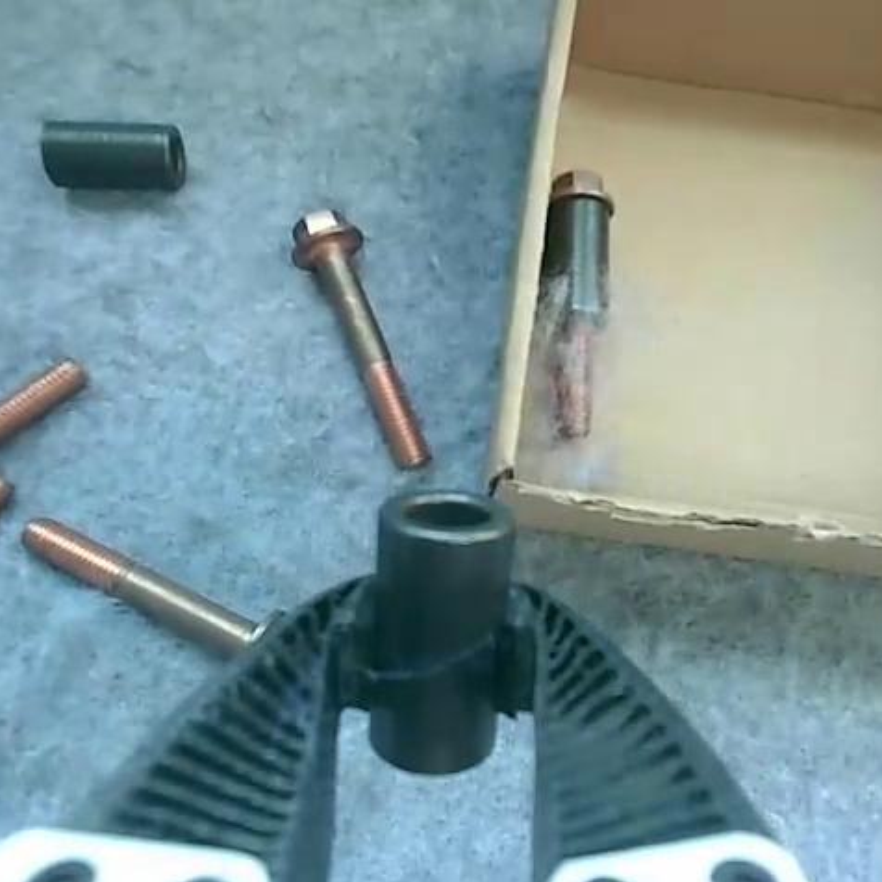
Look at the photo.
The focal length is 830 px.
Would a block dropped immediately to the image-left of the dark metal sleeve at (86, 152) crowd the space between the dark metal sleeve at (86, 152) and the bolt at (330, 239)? No.
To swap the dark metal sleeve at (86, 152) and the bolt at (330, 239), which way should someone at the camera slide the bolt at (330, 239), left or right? Left.
